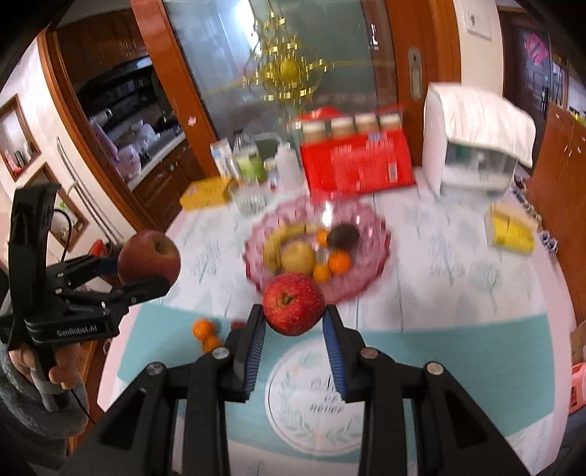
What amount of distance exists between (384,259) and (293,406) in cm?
28.1

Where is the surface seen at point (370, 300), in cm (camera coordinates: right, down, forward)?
(13.8, 8.8, 38.0)

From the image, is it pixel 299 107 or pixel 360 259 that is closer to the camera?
pixel 360 259

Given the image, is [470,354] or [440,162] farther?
[440,162]

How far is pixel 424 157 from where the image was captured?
0.50 meters

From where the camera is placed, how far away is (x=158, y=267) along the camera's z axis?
0.17 meters

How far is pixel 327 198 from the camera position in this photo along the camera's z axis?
0.48m

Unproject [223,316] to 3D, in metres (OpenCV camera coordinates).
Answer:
(-0.141, 0.130, 0.424)

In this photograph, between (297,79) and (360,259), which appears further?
(297,79)

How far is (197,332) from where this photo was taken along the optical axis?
37.4 centimetres

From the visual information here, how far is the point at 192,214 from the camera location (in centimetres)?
68.8

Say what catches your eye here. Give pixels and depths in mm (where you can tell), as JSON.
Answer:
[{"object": "dark avocado", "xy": [342, 234], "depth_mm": 392}, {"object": "bright red apple", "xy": [294, 304], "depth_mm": 99}, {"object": "round coaster", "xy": [317, 395], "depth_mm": 297}, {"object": "banana", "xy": [280, 238], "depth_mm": 446}, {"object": "teal mat", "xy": [476, 366]}, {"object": "pear", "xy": [299, 258], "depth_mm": 400}]

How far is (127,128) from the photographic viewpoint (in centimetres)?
135.1

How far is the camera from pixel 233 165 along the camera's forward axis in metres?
0.67

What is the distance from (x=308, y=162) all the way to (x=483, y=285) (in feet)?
1.57

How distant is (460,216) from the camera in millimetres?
441

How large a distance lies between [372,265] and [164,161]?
5.408 feet

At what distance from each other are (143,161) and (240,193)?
3.982ft
